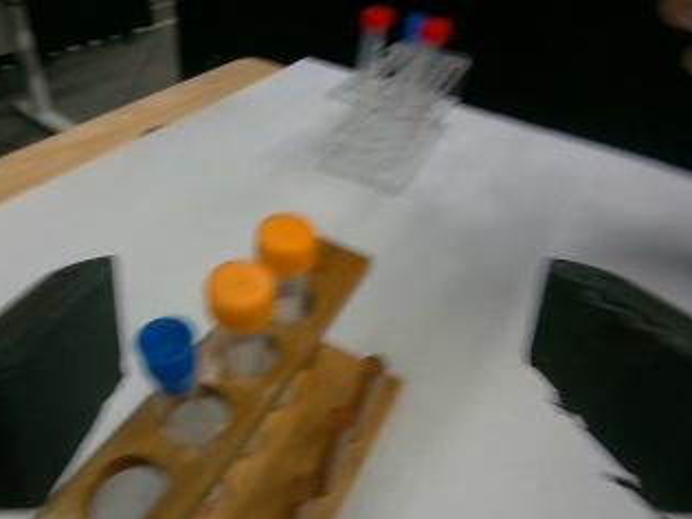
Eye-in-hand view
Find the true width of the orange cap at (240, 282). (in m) about 0.019m
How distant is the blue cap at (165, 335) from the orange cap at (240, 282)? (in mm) about 27mm
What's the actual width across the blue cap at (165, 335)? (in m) about 0.012m
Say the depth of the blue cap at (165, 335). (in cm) about 13.1cm
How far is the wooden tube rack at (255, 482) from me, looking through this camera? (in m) about 0.208m
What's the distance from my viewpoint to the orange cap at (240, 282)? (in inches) about 5.6in
